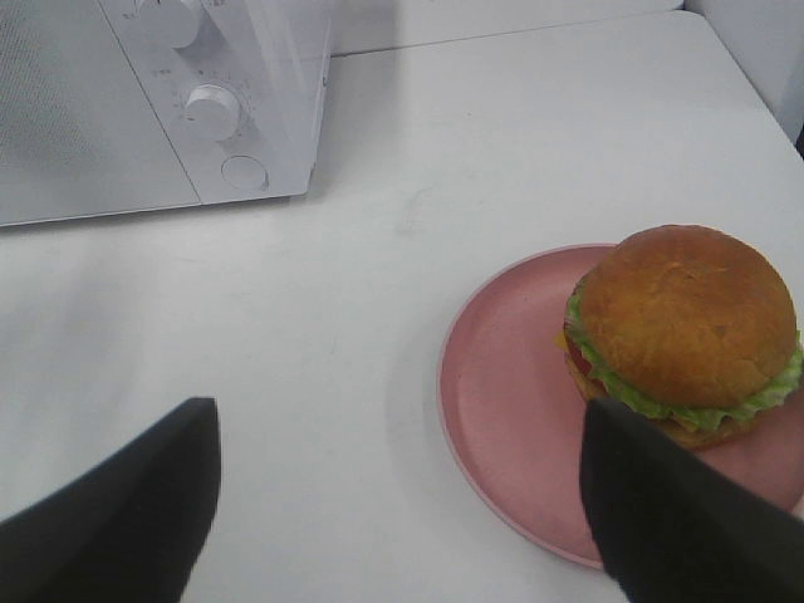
I need to line up with the pink plate at x=501, y=391. How far sideways in inches? No need to be exact. Answer: right 3
Sideways move to line up with the burger at x=684, y=327, please. I need it in inches. No need to be exact. Answer: right 5
Determine if the end effector, advanced 20 in along its pointing direction, would still be short of the pink plate at x=501, y=391. True or false? Answer: False.
Estimate depth: the burger at x=684, y=327. I need it in inches. No need to be exact. Just the number. Answer: 12
